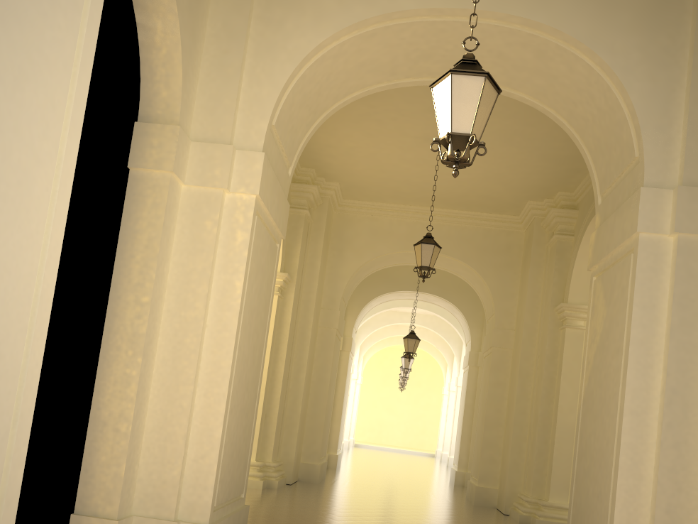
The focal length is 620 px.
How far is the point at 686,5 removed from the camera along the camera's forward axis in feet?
20.8

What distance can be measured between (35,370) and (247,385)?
387 centimetres

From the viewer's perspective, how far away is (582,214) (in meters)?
12.3

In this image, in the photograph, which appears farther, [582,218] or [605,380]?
[582,218]

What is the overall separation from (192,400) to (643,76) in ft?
17.0

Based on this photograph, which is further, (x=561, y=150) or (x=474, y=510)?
(x=474, y=510)

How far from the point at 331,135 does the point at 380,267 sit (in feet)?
15.8

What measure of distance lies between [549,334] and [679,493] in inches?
286

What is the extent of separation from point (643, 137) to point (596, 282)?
161 cm

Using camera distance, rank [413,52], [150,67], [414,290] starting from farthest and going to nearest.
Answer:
1. [414,290]
2. [413,52]
3. [150,67]

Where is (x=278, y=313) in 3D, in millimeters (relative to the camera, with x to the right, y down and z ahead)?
(-1442, 1048, 12680)

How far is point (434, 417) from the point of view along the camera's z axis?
39.4 metres

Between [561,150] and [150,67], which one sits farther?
[561,150]

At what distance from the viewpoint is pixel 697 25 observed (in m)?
6.18

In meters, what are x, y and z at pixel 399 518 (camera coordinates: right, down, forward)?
(0.84, 4.26, 9.87)

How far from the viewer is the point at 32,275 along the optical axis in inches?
104

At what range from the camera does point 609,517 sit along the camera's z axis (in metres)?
5.33

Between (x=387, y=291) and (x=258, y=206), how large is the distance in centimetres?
1304

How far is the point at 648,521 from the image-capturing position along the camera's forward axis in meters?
5.16

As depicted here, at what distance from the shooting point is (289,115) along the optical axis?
22.7 feet

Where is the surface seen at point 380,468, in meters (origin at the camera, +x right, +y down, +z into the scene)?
(1.07, 6.91, 20.12)

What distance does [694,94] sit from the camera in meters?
6.02

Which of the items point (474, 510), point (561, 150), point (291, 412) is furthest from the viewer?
point (291, 412)
